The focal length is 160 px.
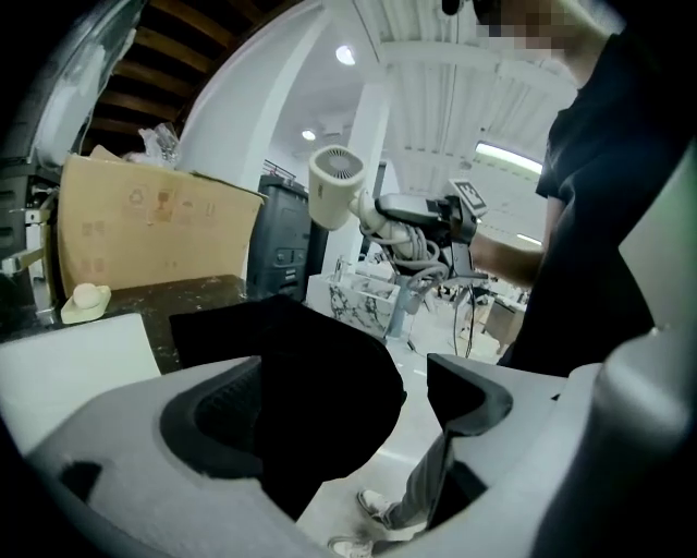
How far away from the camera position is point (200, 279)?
36.2 cm

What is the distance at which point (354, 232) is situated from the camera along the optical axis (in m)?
1.311

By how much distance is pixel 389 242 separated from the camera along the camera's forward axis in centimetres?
21.0

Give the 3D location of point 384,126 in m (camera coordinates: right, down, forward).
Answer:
(0.353, -1.464, 1.251)

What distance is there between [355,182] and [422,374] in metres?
1.847

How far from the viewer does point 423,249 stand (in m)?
0.202

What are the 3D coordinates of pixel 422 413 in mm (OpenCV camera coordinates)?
(553, 1035, 968)

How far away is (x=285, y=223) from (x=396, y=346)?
184.6cm

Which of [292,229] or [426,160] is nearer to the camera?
[292,229]

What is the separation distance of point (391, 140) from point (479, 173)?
5.793 feet

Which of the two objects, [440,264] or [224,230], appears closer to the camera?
[440,264]

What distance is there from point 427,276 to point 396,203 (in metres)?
0.103

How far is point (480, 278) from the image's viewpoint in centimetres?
19.7

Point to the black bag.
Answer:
(316, 370)

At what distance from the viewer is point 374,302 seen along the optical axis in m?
0.753

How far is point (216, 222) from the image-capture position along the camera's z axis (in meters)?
0.358

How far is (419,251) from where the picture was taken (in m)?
0.205

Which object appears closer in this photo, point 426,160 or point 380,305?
point 380,305
